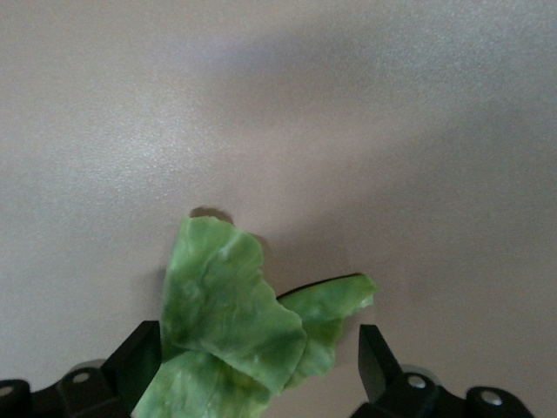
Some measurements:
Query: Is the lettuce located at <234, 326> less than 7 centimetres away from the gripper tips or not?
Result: yes
